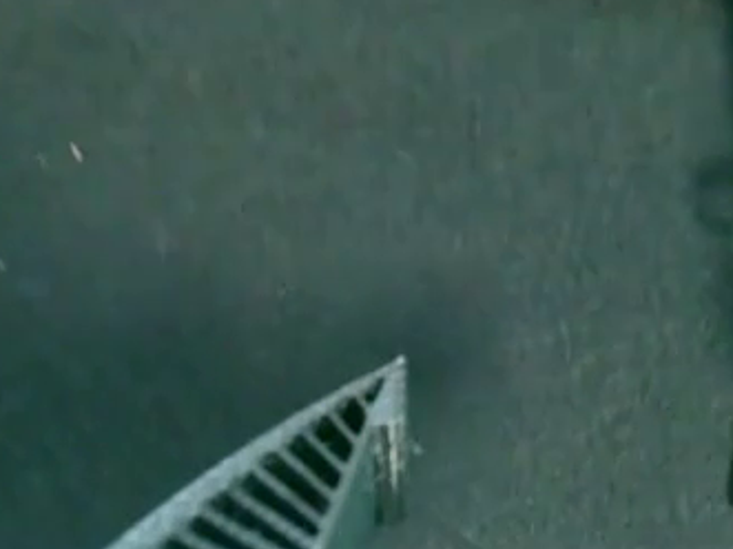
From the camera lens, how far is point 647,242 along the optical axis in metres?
0.191

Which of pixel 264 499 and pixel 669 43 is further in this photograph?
pixel 669 43

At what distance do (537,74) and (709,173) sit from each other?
0.041 meters

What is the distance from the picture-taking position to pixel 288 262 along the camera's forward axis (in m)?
0.197

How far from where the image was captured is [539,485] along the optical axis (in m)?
0.178

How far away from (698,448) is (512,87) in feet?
0.267

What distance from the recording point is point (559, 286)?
0.190 meters

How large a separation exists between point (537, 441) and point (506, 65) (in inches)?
3.11

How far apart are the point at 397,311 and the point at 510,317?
0.021 metres

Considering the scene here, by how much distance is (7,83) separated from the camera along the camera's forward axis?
0.217m

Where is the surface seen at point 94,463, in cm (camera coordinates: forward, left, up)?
(18.8, 4.8, -3.4)

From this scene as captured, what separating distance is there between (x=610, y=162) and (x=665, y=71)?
25 mm

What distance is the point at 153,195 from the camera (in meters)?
0.205

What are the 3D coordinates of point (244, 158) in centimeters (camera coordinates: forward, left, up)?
(20.6, 2.4, 2.3)

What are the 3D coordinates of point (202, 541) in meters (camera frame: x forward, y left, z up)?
(0.100, 0.016, -0.026)

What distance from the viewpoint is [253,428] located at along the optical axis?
18.7cm

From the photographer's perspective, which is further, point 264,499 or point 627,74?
point 627,74

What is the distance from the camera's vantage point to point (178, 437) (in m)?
0.188

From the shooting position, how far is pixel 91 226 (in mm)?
204

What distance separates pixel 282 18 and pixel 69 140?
1.98 inches

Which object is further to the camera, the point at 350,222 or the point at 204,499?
the point at 350,222
